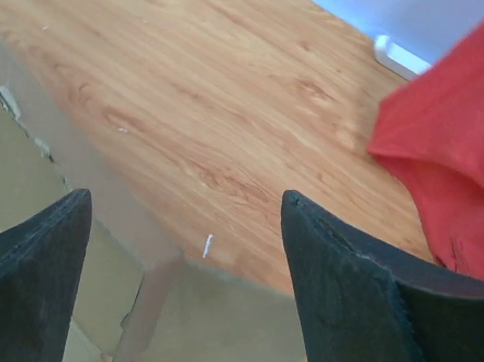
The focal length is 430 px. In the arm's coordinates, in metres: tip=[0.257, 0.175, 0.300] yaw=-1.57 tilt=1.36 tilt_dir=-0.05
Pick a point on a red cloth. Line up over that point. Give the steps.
Red cloth: pixel (459, 134)
Spot straight below the gripper: (111, 303)
Offset right in the image ~ 0.312 m
Offset up in the image ~ 0.148 m
Image right, in the arm's axes = (cos(yaw), sin(yaw)) = (cos(-1.57), sin(-1.57)) = (0.001, -1.000)
Image up, in the arm's axes = (-sin(yaw), cos(yaw)) = (1.000, 0.001)
Move = offset right * image right + offset up * image up = 0.312 * (0.001, -1.000) + 0.148 * (1.000, 0.001) = (0.148, -0.312) m
New position = tip + move = (0.257, 0.175) + (0.148, -0.312) = (0.405, -0.137) m
Length of the move = sqrt(0.148**2 + (-0.312)**2) = 0.345 m
Lined up before moving (within 0.02 m)? 0.345 >= 0.02, so no
